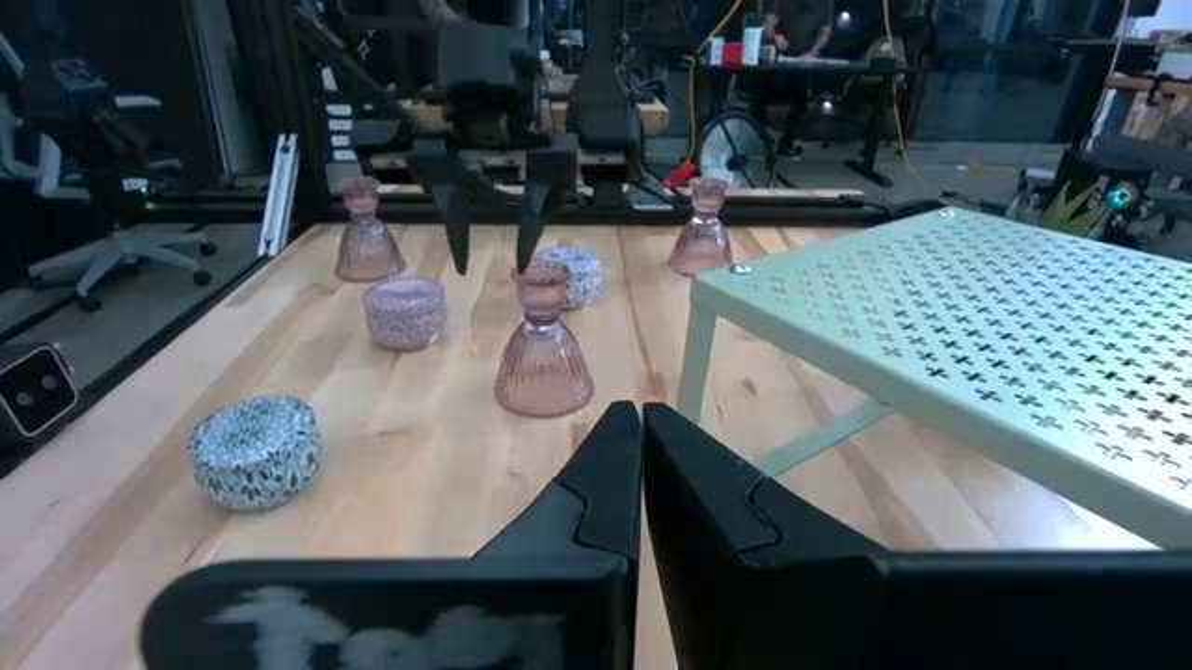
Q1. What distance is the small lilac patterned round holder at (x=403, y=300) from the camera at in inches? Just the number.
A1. 18.2

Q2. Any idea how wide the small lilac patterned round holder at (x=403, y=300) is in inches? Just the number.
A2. 2.3

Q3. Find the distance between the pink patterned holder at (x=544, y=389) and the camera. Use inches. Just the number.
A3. 15.9

